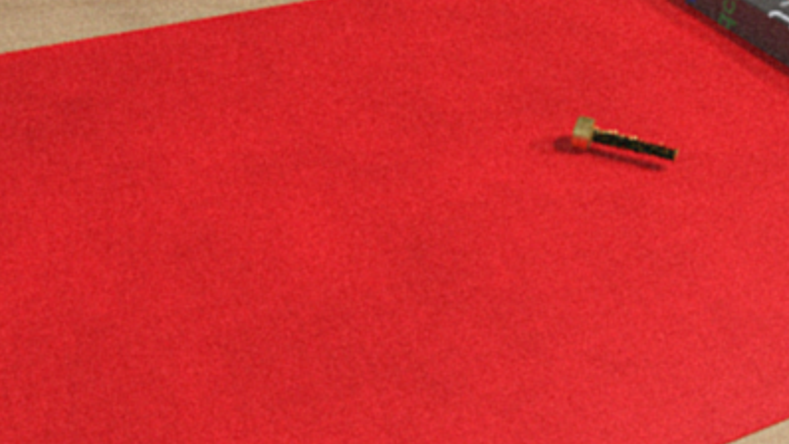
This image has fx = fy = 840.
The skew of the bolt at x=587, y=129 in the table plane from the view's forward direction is 66 deg.
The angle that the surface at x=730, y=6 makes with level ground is 89 deg.
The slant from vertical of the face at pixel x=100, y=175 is 90 deg.
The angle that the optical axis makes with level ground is 42 deg.
